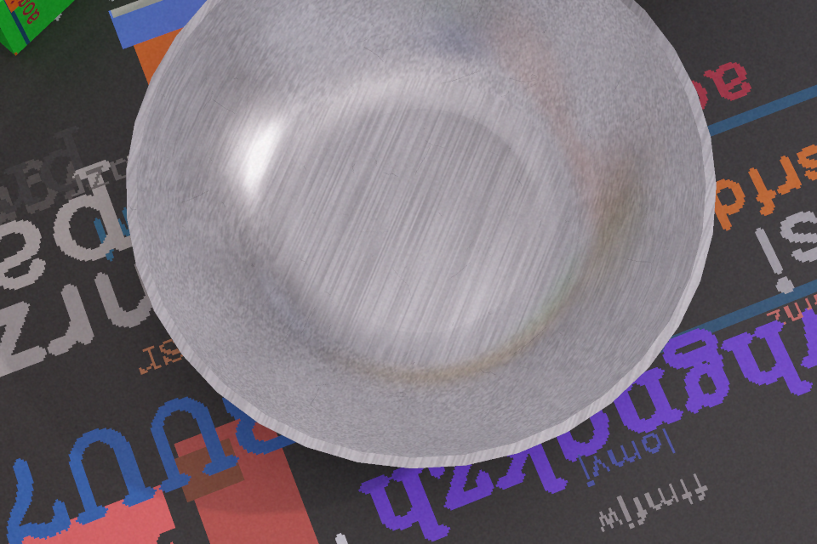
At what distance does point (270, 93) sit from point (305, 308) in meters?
0.07

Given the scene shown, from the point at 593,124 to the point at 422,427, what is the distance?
0.11 meters

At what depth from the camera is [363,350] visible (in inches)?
20.66

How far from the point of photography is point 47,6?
553mm

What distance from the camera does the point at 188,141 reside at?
20.61 inches

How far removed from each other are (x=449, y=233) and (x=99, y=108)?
0.12 m

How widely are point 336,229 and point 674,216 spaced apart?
0.342 ft

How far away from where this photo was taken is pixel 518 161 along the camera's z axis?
0.54 metres

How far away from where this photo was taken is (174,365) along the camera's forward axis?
52.9 cm

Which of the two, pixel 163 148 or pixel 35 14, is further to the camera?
pixel 35 14

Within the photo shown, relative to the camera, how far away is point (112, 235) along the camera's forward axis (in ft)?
1.78

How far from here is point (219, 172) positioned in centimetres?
53.1

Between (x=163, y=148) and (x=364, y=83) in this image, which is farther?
(x=364, y=83)

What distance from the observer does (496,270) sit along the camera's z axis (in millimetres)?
533

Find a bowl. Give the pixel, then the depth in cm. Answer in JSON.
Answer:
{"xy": [420, 215], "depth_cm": 53.8}

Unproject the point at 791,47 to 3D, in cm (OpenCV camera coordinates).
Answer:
(12.4, -7.3, 55.9)

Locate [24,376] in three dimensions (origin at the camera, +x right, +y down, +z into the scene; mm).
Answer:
(-117, 32, 528)
